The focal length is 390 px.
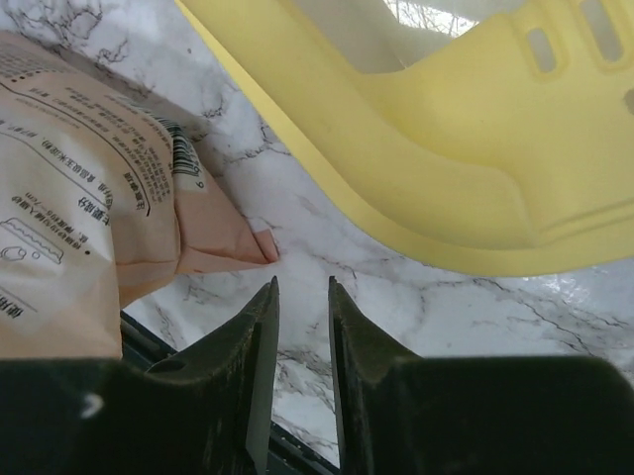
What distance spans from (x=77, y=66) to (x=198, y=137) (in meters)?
0.108

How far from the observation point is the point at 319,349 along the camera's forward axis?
26.7 cm

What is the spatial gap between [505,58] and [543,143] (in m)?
0.024

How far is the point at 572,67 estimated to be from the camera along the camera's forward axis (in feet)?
0.296

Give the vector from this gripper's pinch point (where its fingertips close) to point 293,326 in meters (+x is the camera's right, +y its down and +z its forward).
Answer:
(-0.012, 0.040, 0.120)

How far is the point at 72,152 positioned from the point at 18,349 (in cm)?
7.9

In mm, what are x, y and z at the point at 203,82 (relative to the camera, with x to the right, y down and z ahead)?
(-70, -94, 232)

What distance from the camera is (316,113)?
11.0cm

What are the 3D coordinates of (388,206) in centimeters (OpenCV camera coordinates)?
(2.1, -1.0, 11.7)

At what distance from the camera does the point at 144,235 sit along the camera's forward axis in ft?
0.591

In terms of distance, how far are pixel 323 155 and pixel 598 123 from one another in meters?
0.070

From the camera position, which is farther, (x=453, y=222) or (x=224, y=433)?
(x=453, y=222)

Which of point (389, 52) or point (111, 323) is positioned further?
point (389, 52)

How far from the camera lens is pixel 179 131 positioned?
0.215 metres

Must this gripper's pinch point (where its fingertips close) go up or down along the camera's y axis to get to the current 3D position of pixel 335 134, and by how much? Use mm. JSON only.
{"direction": "up", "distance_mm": 50}

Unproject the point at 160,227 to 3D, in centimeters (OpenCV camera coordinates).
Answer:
(-7.7, -0.6, 18.8)

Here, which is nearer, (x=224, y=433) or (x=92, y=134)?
(x=224, y=433)

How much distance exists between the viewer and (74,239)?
0.152m

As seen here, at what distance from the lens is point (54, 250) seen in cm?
14.7

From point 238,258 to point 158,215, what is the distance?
6.1 cm

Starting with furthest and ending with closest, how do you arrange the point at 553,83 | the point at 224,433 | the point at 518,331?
the point at 518,331, the point at 553,83, the point at 224,433

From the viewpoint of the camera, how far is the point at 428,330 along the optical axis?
0.751 ft

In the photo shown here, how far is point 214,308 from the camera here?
0.294 meters

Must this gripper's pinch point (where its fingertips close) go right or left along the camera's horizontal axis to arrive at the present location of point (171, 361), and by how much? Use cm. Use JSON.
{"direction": "left", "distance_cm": 2.4}

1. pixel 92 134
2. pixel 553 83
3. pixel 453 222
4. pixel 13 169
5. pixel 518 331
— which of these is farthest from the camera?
pixel 518 331

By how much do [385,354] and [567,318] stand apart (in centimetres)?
16.2

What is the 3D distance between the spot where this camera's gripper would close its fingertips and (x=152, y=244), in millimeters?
85
